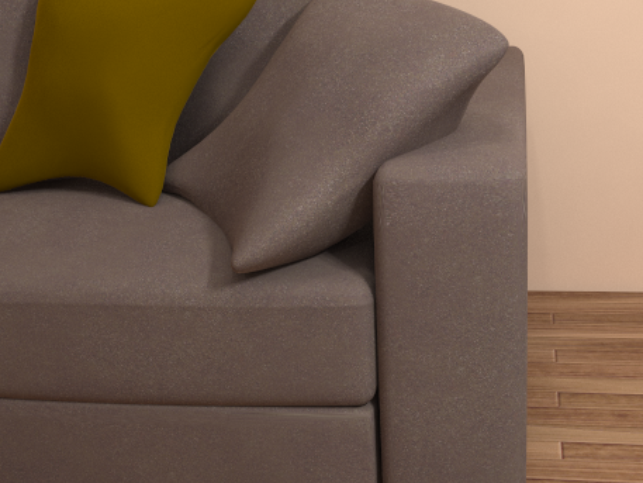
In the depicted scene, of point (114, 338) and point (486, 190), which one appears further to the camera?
point (114, 338)

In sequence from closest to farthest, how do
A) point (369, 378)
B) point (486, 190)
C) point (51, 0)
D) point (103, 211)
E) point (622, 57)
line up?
point (486, 190)
point (369, 378)
point (103, 211)
point (51, 0)
point (622, 57)

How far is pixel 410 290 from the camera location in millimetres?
2216

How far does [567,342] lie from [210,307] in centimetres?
136

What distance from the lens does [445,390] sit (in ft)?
7.43

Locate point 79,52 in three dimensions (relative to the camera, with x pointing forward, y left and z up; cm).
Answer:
(272, 53, 42)

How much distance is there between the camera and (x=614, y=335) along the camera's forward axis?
11.0ft

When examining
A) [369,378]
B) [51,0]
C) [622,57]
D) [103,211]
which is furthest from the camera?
[622,57]

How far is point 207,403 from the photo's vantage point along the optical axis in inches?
92.3

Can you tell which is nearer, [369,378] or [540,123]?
[369,378]

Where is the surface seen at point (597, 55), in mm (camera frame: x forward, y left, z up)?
(3471, -746, 506)

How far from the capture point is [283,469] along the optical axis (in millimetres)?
2364

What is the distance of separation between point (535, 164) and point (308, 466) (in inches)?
60.1

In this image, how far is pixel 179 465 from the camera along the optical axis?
7.86 ft

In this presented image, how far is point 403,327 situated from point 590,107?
150 centimetres

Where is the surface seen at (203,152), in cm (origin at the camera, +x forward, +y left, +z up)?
(263, 25, 19)

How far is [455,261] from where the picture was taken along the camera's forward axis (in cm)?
219

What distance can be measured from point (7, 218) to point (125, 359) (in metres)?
0.53

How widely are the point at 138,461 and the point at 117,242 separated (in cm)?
43

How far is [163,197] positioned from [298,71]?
18.6 inches

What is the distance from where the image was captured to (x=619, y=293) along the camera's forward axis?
144 inches

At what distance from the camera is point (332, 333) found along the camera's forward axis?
88.9 inches

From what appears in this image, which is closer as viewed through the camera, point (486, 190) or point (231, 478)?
point (486, 190)
